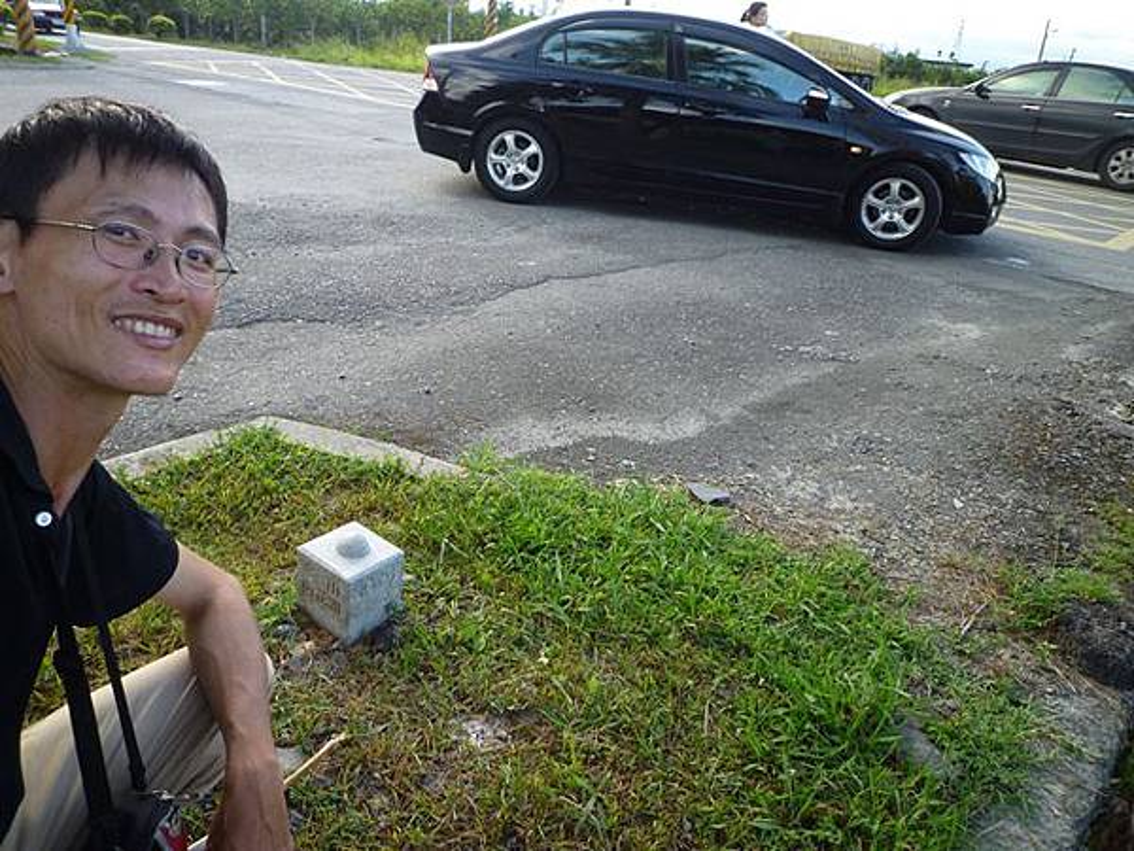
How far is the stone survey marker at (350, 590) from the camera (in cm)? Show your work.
Opposite edges: (350, 522), (350, 644)
Physical size across the view ≈ 31.1 cm
Size in the image = 644 − 522 = 122 px
Focal length ≈ 870 px
Distance from the camera = focal length × physical size ÷ size in the image = 870 × 31.1 ÷ 122 = 221.8 cm
